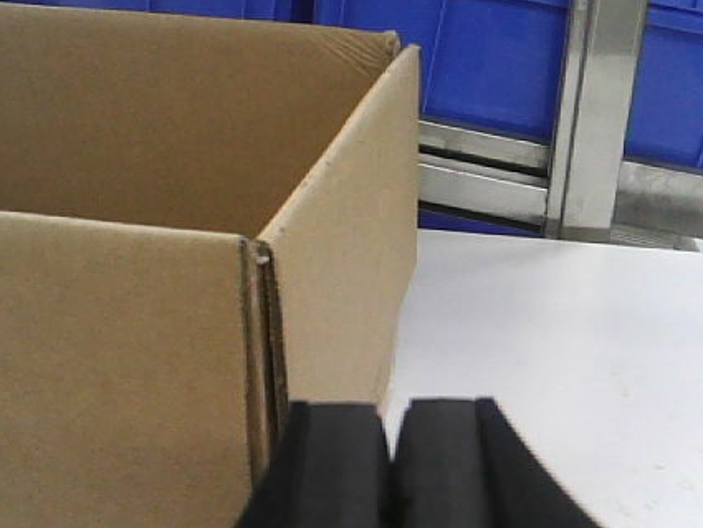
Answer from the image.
How far into the scene is the box located at (53, 361), counting from the camera, in centimeters? -> Estimated at 26.3 cm.
Answer this for the image: the silver upright post located at (606, 47) closer to the camera than point (4, 237)? Yes or no? -> No
which is deeper point (616, 63) or point (27, 111) -> Probably point (616, 63).
How much distance separates the camera from point (561, 424), in centimeters? -> 56.5 cm or so.
Checking: how far is point (220, 67) from my camera right now, in centimeters? -> Looks like 49.1 cm.
Please tell me the depth of point (40, 163) as seen from the camera. (Unit: centimeters) -> 53.9 cm or so.
